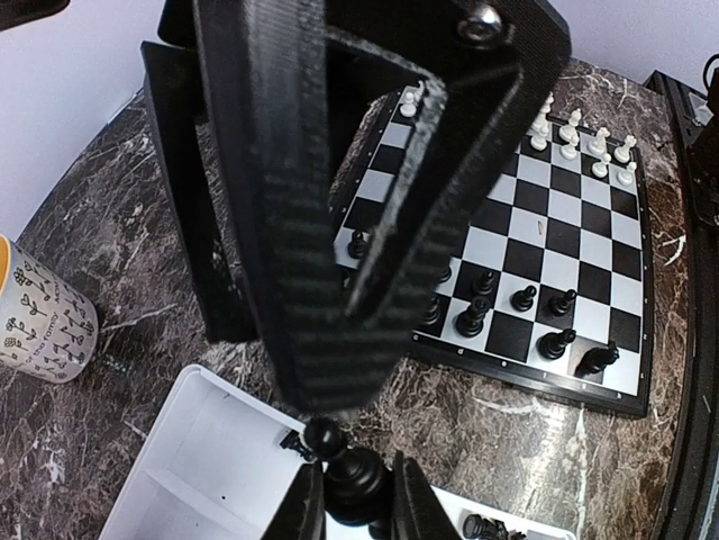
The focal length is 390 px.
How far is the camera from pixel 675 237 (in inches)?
11.34

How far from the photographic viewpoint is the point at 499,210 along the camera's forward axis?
29.4cm

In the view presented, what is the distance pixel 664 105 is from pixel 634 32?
128 mm

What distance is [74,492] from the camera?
227mm

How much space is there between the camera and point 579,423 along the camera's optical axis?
9.04 inches

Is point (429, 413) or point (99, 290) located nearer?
point (429, 413)

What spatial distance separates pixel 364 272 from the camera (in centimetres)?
6.1

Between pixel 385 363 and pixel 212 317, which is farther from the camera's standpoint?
pixel 212 317

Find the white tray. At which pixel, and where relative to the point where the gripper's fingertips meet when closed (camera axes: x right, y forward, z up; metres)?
(203, 451), offset (-0.106, 0.147, -0.073)

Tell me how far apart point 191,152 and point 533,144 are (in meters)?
0.330

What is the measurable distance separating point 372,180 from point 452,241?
0.877 feet

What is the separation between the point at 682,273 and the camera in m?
0.270

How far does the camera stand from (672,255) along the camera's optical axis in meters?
0.280

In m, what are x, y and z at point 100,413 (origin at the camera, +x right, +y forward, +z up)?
(-0.206, 0.258, -0.117)

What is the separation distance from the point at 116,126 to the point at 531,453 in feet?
1.882

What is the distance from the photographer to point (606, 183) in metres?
0.301

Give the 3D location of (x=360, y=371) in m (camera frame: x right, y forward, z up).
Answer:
(0.002, 0.060, -0.016)

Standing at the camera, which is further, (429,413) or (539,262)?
(539,262)
